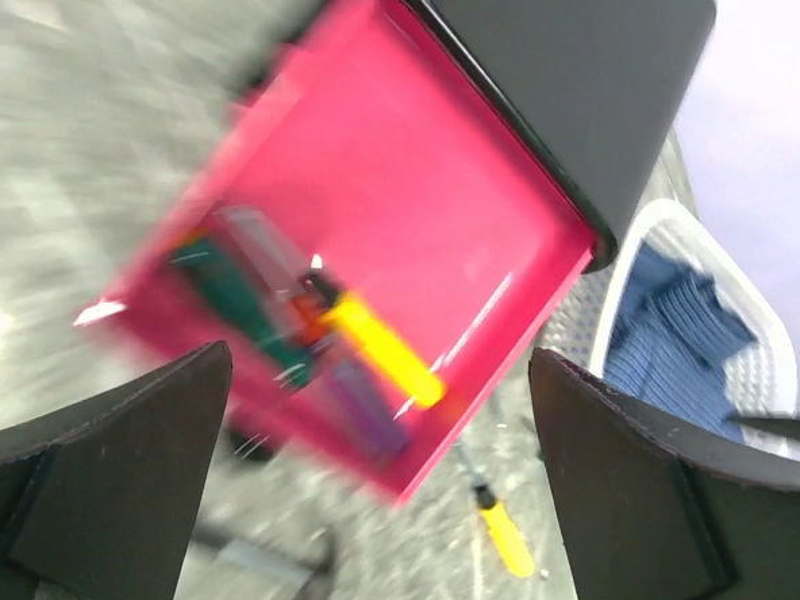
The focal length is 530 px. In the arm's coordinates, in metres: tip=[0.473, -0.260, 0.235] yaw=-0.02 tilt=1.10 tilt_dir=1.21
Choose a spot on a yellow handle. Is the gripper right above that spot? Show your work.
Yellow handle: at (381, 354)
Spot straight below the gripper: (257, 355)
Error right in the image ~ 0.061 m
Error up in the image ~ 0.001 m
Image right, in the arm's axes = (cos(yaw), sin(yaw)) = (cos(-0.02), sin(-0.02)) = (1.000, -0.020)
Image up, in the arm's axes = (-sin(yaw), cos(yaw)) = (0.020, 1.000)
Move = error right * image right + error up * image up = 0.061 * (1.000, -0.020) + 0.001 * (0.020, 1.000) = (0.061, 0.000) m
Target = tip + move = (0.473, -0.260) + (0.061, 0.000) = (0.534, -0.260) m
Length of the move = sqrt(0.061**2 + 0.000**2) = 0.061 m
Lined up (within 0.02 m)? 0.061 >= 0.02, so no
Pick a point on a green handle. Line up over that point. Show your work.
Green handle: at (234, 285)
Spot straight below the gripper: (257, 355)
Error right in the image ~ -0.015 m
Error up in the image ~ 0.029 m
Image right, in the arm's axes = (cos(yaw), sin(yaw)) = (cos(-0.02), sin(-0.02)) = (1.000, -0.020)
Image up, in the arm's axes = (-sin(yaw), cos(yaw)) = (0.020, 1.000)
Move = error right * image right + error up * image up = -0.015 * (1.000, -0.020) + 0.029 * (0.020, 1.000) = (-0.014, 0.029) m
Target = tip + move = (0.473, -0.260) + (-0.014, 0.029) = (0.459, -0.231) m
Length of the move = sqrt((-0.014)**2 + 0.029**2) = 0.032 m
Lined up to begin with (within 0.02 m)? 0.032 >= 0.02, so no
